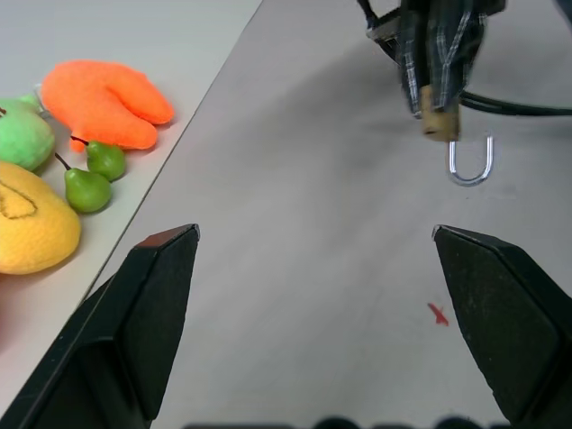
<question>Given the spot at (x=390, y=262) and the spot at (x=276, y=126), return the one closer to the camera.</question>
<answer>the spot at (x=390, y=262)</answer>
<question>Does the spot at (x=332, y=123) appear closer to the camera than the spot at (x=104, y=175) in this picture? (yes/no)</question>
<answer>no</answer>
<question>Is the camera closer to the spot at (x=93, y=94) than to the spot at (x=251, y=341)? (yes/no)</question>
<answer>no</answer>
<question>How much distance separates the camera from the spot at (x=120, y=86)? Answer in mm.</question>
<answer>272 mm</answer>
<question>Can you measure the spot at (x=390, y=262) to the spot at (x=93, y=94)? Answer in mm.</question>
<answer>242 mm</answer>
